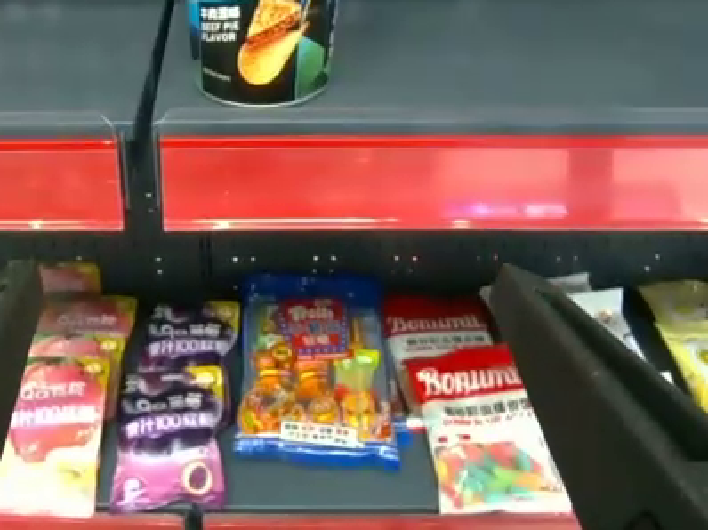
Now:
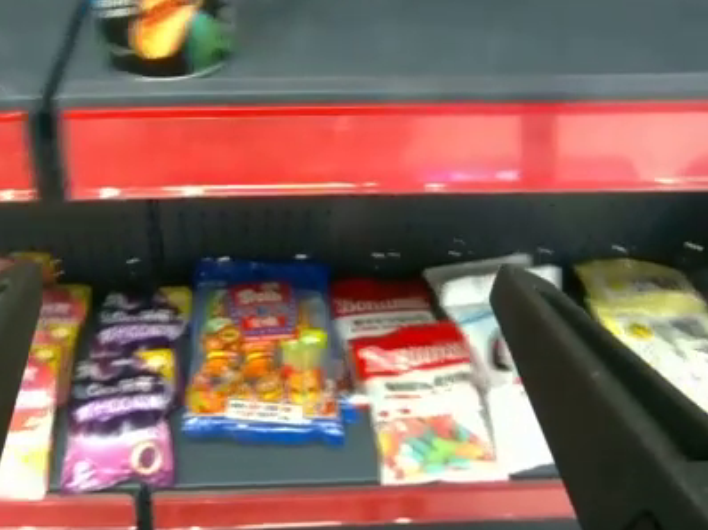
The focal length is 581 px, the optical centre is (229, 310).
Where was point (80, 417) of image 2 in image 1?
[130, 433]
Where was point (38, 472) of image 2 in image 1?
[87, 488]
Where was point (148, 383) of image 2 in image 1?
[198, 400]
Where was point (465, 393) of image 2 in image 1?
[526, 420]
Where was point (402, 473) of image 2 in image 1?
[461, 502]
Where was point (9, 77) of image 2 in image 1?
[101, 102]
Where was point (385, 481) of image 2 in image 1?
[443, 509]
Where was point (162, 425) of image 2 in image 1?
[213, 445]
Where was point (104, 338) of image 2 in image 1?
[152, 352]
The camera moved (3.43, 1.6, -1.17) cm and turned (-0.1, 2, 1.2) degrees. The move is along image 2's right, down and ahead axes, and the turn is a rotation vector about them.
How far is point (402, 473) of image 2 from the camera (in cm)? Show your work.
In image 1: (461, 502)
Lens distortion: small
With the camera's turn undone = (461, 502) rotated by (0.1, -2, -1.2) degrees = (442, 494)
Shift in x = 442 - 402 = 40 px
Pixels from centre = 442 - 229 = 213 px
Depth = (focal length · move right - pixels from centre · move ahead) / shift = (581 · 3.43 - 213 · (-1.17)) / 40 = (1992.83 - (-249.21)) / 40 = 2242.04 / 40 = 56.1 cm
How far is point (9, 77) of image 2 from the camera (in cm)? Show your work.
In image 1: (101, 102)
Lens distortion: small
With the camera's turn undone = (101, 102) rotated by (0.1, -2, -1.2) degrees = (75, 102)
Shift in x = 75 - 9 = 66 px
Pixels from centre = 75 - 229 = -154 px
Depth = (focal length · move right - pixels from centre · move ahead) / shift = (581 · 3.43 - (-154) · (-1.17)) / 66 = (1992.83 - 180.18) / 66 = 1812.65 / 66 = 27.5 cm
